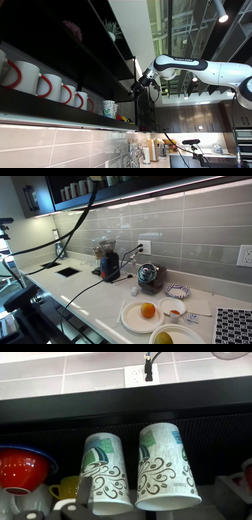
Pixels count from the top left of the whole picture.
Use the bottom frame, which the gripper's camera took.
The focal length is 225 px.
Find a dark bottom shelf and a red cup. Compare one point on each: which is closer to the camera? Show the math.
Dark bottom shelf: at (111, 403), depth ~ 31.8 cm
Red cup: at (22, 469), depth ~ 36.8 cm
Depths: 31.8 < 36.8
Answer: dark bottom shelf
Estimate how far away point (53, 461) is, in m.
0.387
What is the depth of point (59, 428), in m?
0.338
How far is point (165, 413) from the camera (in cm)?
30.9
